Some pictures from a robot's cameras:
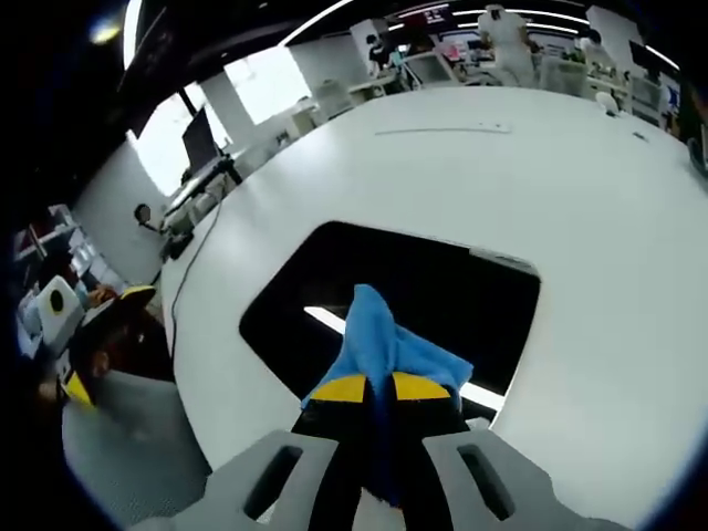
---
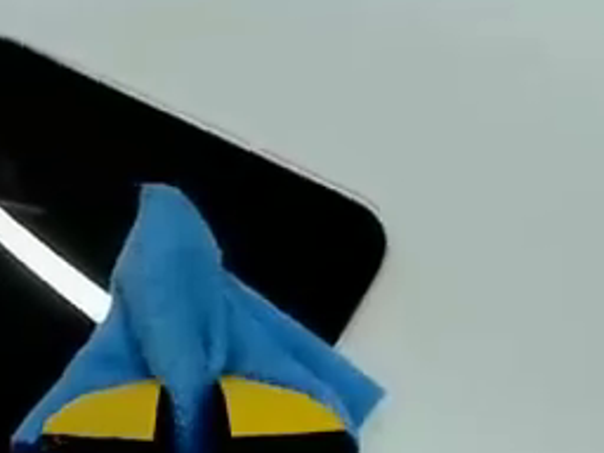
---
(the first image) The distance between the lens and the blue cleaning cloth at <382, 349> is 11.6 cm.
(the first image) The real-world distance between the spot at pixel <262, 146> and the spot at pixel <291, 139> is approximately 63.5 cm.
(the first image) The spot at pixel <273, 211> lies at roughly 36.3 cm from the camera.
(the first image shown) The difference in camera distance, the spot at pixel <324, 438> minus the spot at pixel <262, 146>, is -393.2 cm.
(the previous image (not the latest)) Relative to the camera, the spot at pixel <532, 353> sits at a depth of 10.7 cm.
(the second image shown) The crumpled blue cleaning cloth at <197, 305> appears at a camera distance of 12.0 cm.
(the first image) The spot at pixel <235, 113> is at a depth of 334.2 cm.
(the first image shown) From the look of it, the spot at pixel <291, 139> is 403.5 cm from the camera.
